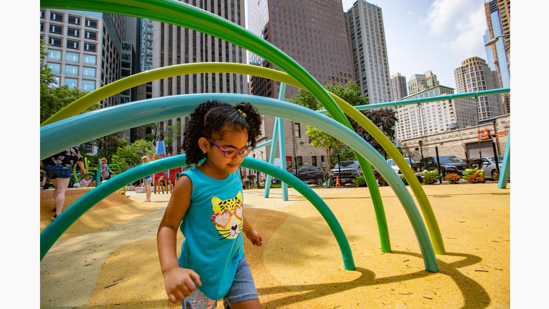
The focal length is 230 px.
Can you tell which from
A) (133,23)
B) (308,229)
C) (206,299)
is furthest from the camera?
(133,23)

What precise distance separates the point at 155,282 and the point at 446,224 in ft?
12.3

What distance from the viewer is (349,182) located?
14.4m

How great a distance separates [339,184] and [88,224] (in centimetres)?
1207

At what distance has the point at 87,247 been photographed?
2926 millimetres

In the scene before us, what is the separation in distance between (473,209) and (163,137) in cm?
4761

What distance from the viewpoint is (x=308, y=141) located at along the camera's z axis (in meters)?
25.6

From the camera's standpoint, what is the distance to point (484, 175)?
10.7 m

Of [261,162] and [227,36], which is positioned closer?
[227,36]

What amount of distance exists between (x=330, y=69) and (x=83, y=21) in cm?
6520

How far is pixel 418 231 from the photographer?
1881 millimetres

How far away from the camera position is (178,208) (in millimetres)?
1023

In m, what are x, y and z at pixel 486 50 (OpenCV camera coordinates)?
(4.85, -2.39, 5.18)

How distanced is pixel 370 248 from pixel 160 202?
23.8 feet

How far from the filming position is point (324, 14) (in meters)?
78.3

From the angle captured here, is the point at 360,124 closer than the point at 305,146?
Yes

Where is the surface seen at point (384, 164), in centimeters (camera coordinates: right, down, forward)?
(89, 8, 185)

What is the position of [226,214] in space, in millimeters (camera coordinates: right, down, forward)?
(-237, 299, 1133)

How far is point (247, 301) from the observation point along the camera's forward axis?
3.52 feet

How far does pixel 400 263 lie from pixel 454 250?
724mm

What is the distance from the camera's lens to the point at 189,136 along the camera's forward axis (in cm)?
126

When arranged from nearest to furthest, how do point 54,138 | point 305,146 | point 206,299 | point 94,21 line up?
point 54,138, point 206,299, point 305,146, point 94,21

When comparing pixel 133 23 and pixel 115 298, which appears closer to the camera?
pixel 115 298
